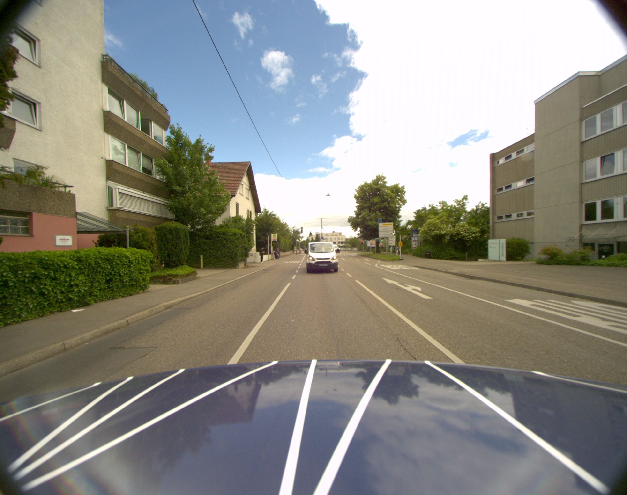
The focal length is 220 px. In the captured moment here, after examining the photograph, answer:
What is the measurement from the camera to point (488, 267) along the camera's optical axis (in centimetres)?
1667

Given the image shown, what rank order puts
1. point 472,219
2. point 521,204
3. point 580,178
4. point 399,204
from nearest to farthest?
point 580,178 → point 521,204 → point 472,219 → point 399,204

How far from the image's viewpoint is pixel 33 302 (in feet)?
15.8

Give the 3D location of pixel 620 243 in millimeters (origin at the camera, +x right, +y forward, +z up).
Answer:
(21204, 15251, 453)

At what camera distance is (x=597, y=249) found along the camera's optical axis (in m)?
18.8

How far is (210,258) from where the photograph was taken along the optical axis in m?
17.3

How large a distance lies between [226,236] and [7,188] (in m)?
14.3

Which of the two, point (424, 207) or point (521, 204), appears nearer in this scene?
point (521, 204)

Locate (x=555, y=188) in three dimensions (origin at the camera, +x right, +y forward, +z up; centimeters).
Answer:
(2100, 1925, 538)

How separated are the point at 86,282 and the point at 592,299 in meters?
15.0

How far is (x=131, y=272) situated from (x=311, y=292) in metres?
6.21

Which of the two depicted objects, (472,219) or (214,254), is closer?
(214,254)

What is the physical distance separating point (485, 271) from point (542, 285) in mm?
4843

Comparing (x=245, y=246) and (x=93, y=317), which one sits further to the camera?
(x=245, y=246)

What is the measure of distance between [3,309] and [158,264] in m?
8.20

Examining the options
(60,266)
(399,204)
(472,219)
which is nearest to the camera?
(60,266)

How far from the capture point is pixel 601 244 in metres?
16.3

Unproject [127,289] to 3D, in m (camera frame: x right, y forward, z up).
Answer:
(-6.20, 7.29, -1.33)

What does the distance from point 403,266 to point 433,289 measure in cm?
1258

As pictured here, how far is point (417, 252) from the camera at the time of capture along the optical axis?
2966 cm

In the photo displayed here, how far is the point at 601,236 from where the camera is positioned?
16263 millimetres

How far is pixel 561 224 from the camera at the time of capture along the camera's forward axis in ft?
61.6

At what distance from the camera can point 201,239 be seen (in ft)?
57.0
